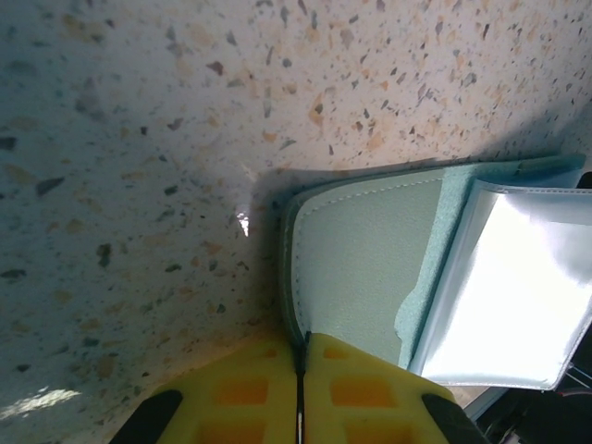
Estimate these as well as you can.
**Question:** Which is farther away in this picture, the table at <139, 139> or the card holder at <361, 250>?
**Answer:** the card holder

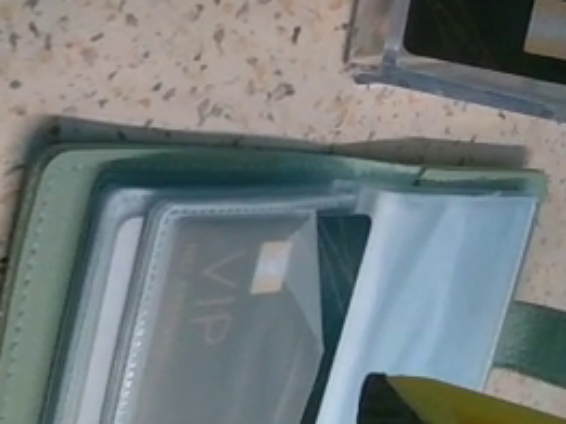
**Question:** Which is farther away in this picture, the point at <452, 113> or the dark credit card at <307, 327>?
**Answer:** the point at <452, 113>

